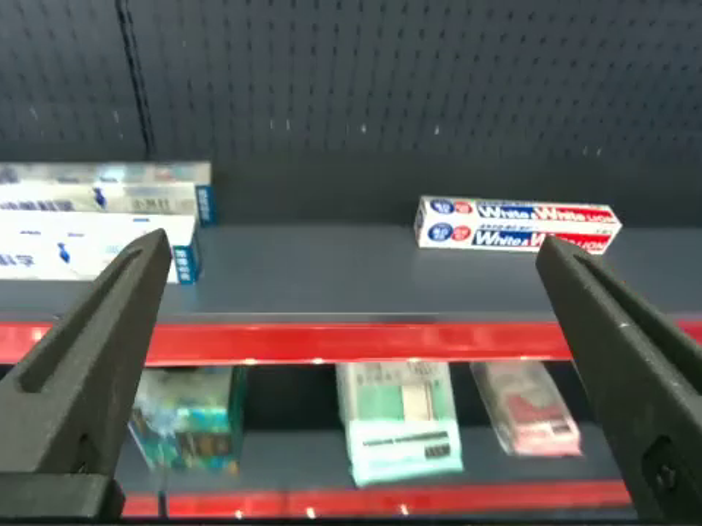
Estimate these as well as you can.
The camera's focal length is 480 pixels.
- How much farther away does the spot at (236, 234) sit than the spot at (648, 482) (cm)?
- 38.6 cm
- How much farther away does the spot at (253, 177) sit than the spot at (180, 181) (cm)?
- 11.6 cm
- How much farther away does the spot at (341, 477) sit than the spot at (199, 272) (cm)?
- 28.6 cm
